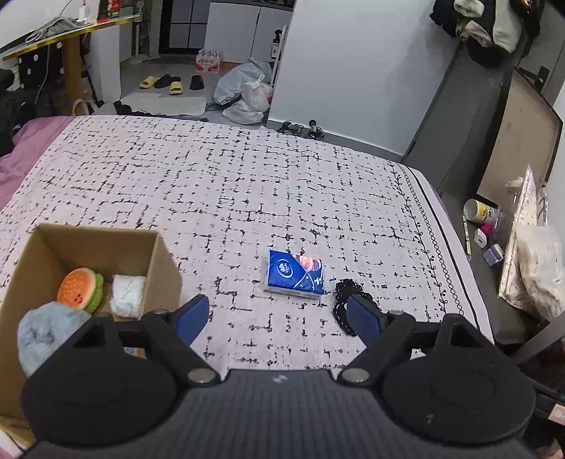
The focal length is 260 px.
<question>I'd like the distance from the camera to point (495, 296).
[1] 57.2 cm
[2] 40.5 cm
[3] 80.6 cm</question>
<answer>2</answer>
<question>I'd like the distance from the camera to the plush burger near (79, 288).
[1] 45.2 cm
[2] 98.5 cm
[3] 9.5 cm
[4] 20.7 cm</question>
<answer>4</answer>
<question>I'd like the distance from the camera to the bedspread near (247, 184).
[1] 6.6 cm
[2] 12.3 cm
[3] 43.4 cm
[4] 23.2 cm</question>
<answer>3</answer>
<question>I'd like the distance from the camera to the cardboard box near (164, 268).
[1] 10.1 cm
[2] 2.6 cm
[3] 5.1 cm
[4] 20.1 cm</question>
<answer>4</answer>
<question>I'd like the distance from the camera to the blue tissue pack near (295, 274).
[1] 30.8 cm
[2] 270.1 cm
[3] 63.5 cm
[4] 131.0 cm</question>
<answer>1</answer>
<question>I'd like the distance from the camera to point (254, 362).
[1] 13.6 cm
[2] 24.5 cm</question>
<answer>2</answer>
